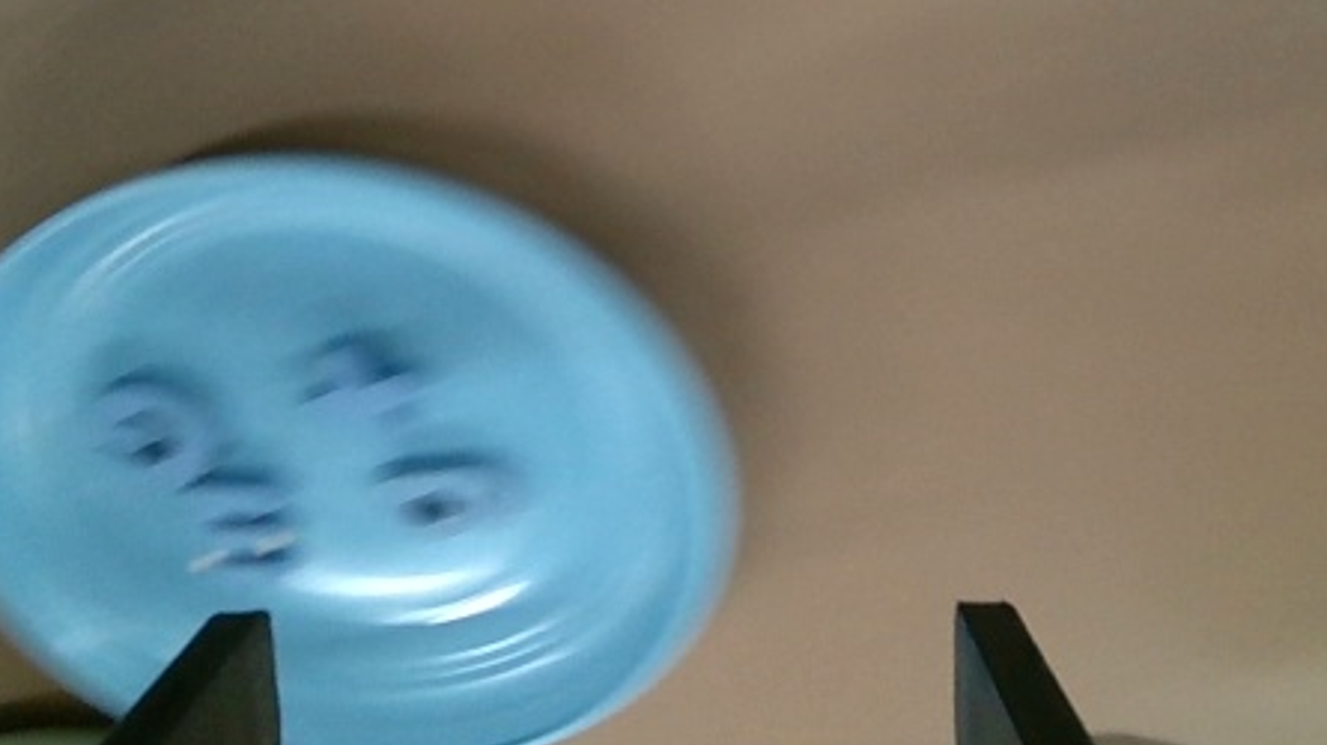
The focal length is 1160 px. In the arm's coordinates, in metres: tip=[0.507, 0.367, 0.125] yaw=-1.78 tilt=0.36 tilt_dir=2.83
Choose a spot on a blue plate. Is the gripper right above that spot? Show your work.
Blue plate: at (332, 394)
Spot straight below the gripper: (661, 207)
Gap right in the image ≈ -0.085 m
Gap up in the image ≈ -0.047 m
Image right, in the arm's axes = (cos(yaw), sin(yaw)) = (cos(-1.78), sin(-1.78)) = (-0.208, -0.978)
Image up, in the arm's axes = (-sin(yaw), cos(yaw)) = (0.978, -0.208)
Move = gap right × image right + gap up × image up = -0.085 × (-0.208, -0.978) + (-0.047) × (0.978, -0.208) = (-0.028, 0.093) m
Goal = tip + move = (0.507, 0.367) + (-0.028, 0.093) = (0.479, 0.460) m
Distance to move = √((-0.028)² + 0.093²) = 0.097 m
Lined up (within 0.02 m)? 0.097 ≥ 0.02, so no
